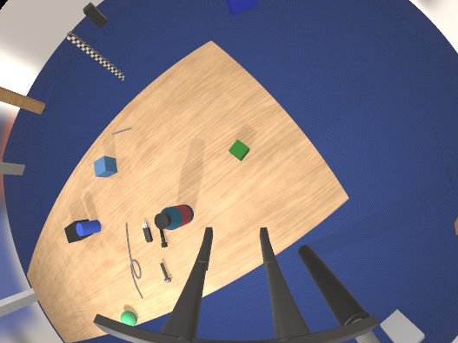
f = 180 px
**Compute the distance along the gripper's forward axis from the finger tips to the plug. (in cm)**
Around 22.7 centimetres.

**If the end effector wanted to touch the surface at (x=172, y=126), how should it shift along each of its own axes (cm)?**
Left 16.2 centimetres, up 4.4 centimetres and forward 34.9 centimetres.

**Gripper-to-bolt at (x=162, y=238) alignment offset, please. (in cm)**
Left 18.0 centimetres and down 20.4 centimetres.

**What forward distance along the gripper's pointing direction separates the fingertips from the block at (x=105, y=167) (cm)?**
Around 28.1 centimetres.

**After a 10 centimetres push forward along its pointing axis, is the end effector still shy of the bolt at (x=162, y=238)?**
Yes.

